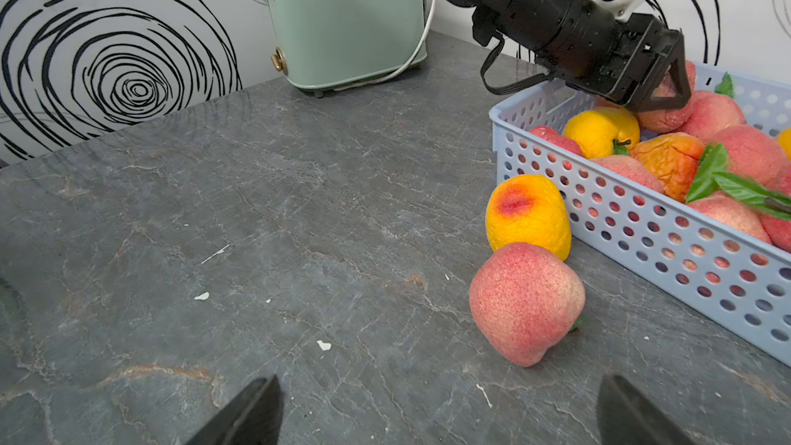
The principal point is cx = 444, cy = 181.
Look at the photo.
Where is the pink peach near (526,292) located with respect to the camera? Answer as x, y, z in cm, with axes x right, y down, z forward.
5.1, 6.1, 21.9
